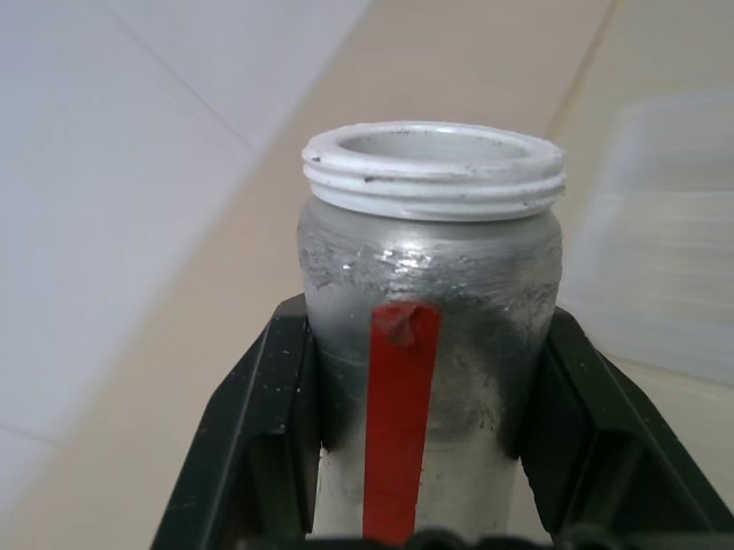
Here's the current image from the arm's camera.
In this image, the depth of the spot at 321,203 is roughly 66 mm.
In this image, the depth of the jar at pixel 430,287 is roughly 59 mm.
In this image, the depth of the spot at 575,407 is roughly 63 mm.
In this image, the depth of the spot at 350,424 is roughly 72 mm.
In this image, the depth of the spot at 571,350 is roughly 71 mm.
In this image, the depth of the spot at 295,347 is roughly 70 mm.
